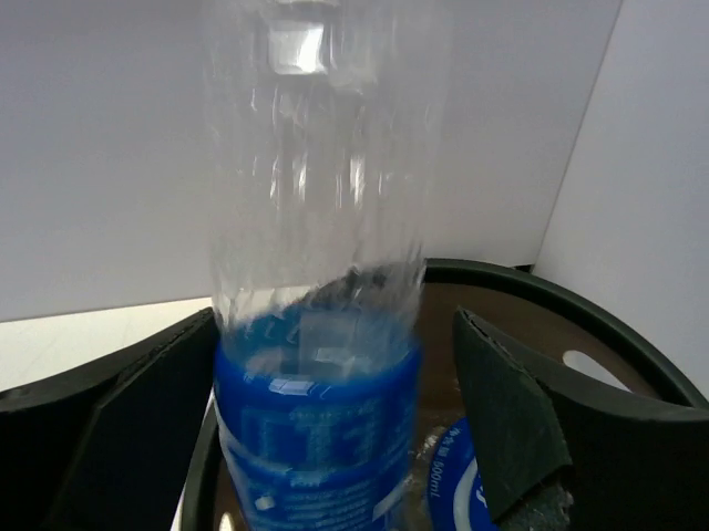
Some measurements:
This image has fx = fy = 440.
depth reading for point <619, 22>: 348 mm.
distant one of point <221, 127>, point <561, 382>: Point <221, 127>.
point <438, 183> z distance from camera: 451 mm.
